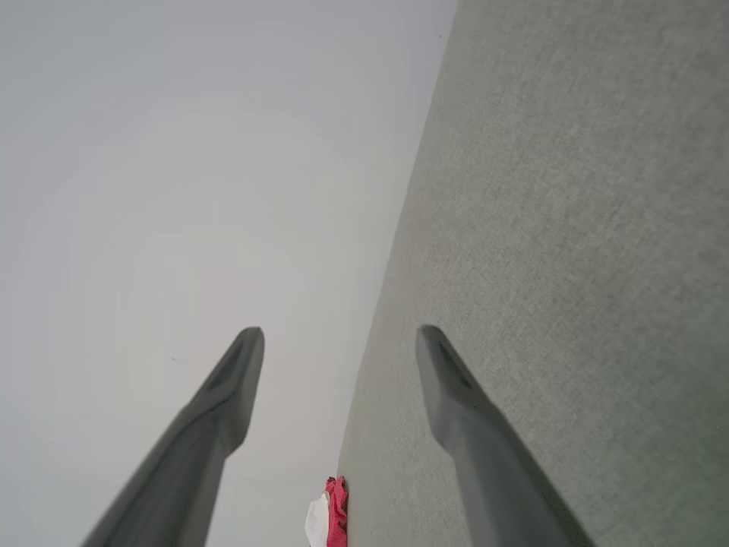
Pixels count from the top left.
**Question:** The spot at pixel (86, 429) or the spot at pixel (383, 464), farther from camera?
**Answer:** the spot at pixel (86, 429)

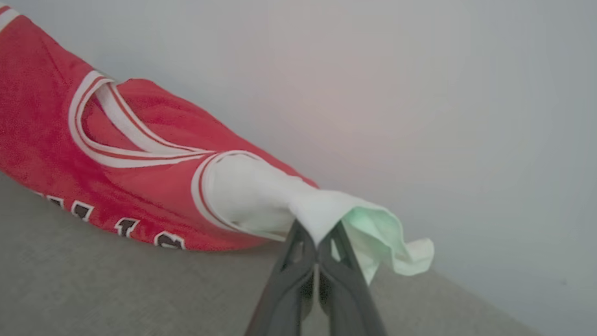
**Question:** The spot at pixel (413, 36) or the spot at pixel (390, 170), farther from camera?
**Answer:** the spot at pixel (390, 170)

